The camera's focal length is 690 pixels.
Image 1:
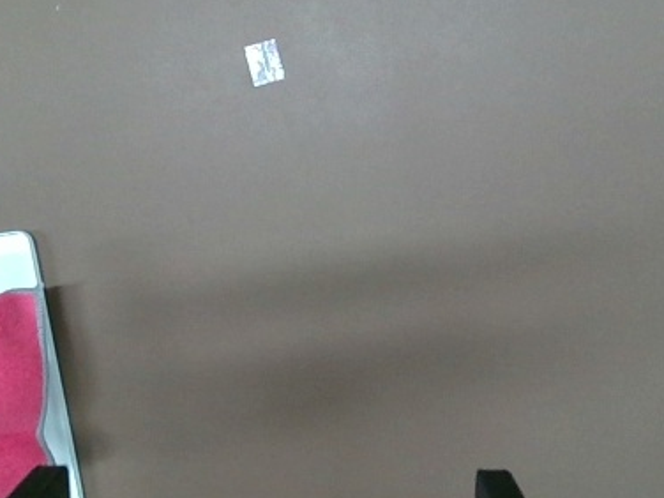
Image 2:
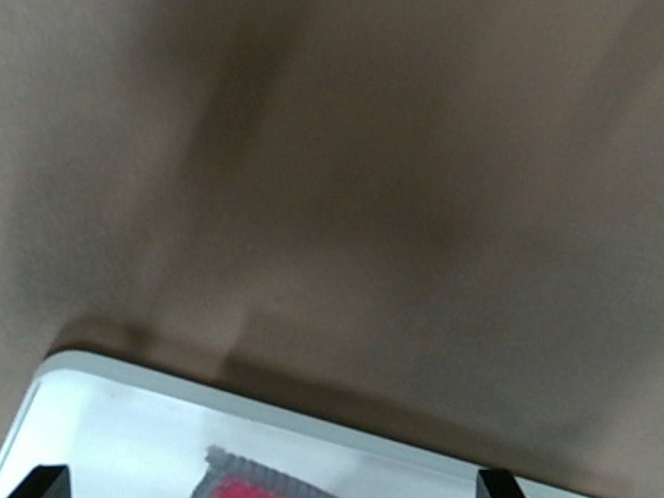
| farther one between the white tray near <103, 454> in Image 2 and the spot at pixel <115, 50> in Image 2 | The white tray near <103, 454> in Image 2. |
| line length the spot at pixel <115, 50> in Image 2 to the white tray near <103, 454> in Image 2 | 124 mm. |
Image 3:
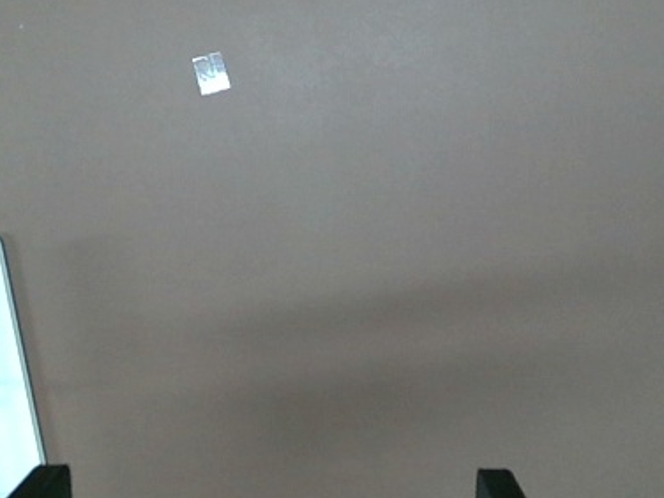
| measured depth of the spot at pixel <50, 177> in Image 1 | 529 mm. |
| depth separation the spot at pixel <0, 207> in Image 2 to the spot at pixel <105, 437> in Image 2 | 38 mm. |
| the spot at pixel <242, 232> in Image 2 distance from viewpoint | 183 mm. |
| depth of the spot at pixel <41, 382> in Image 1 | 487 mm. |
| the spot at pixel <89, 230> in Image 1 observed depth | 536 mm. |
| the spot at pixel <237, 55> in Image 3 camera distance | 551 mm. |
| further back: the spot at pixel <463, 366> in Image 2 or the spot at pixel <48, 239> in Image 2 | The spot at pixel <463, 366> in Image 2. |
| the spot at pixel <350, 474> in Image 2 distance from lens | 234 mm. |
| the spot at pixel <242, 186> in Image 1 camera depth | 528 mm. |
